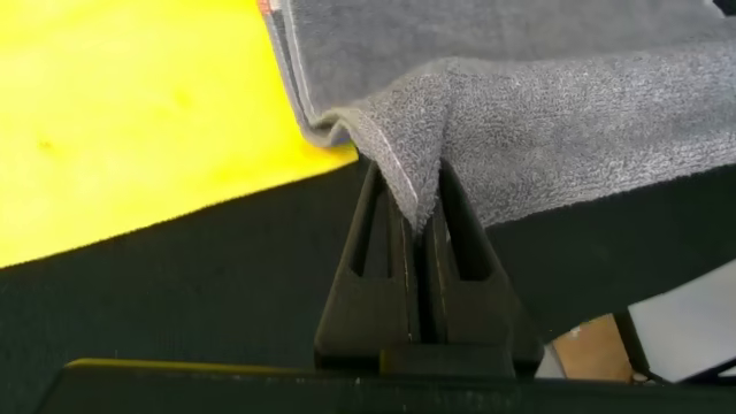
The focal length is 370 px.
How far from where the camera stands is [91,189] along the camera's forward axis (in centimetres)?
21.9

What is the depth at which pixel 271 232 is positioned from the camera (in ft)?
0.819

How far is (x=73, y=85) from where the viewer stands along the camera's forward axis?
216mm

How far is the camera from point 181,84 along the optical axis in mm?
226

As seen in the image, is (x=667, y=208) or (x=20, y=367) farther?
(x=667, y=208)

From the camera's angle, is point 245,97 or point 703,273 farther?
point 703,273

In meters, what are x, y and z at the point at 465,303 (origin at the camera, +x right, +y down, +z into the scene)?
(0.021, 0.020, 0.076)

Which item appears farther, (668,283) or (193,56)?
(668,283)

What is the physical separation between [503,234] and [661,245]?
0.133 meters

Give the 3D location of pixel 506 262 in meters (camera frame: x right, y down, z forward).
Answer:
(0.107, 0.042, 0.271)

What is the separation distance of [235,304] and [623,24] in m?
0.346

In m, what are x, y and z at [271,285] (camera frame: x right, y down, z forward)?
(-0.060, 0.054, 0.250)

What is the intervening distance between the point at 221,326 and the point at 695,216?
369 mm

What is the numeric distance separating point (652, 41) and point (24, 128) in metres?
0.427

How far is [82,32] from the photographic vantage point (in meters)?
0.216

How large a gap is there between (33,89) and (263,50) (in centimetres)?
13.3

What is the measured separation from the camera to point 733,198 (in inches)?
11.73

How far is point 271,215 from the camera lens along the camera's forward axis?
24.9cm

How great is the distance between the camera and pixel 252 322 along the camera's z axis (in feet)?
0.812

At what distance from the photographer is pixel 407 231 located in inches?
3.56

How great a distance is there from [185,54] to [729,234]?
0.425 m
